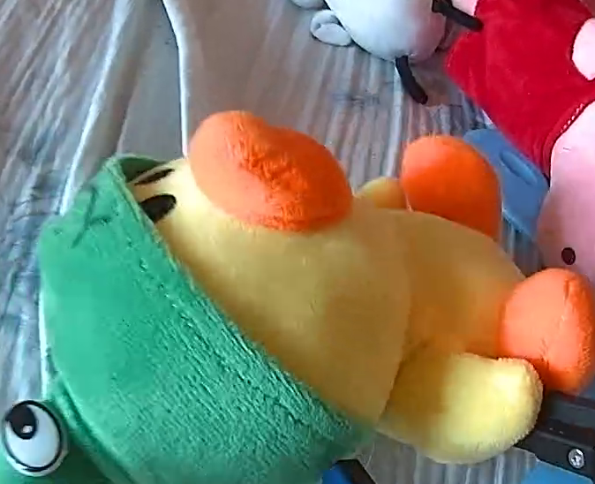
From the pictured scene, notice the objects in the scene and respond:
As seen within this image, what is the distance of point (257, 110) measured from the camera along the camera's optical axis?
0.322 metres

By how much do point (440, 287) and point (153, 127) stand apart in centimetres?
20.3

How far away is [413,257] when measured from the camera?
6.03 inches

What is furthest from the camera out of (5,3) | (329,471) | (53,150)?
(5,3)

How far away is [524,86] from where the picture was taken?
0.980 feet

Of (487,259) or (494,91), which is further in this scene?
(494,91)

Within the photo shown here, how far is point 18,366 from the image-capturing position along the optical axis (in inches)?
8.02

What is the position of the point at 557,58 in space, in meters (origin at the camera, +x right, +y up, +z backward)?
(0.159, 0.107, -0.282)

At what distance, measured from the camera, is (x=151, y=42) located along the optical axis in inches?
13.56

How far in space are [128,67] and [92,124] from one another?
5.7 centimetres

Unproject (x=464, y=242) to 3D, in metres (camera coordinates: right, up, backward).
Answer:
(0.053, 0.001, -0.167)

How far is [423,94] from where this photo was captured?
36.0 centimetres

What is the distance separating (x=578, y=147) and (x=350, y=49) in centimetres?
18.4

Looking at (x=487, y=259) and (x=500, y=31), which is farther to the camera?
(x=500, y=31)

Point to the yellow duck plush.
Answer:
[317,295]

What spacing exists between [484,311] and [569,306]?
2.7cm

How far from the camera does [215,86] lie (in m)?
0.328

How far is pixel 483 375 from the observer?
138 millimetres
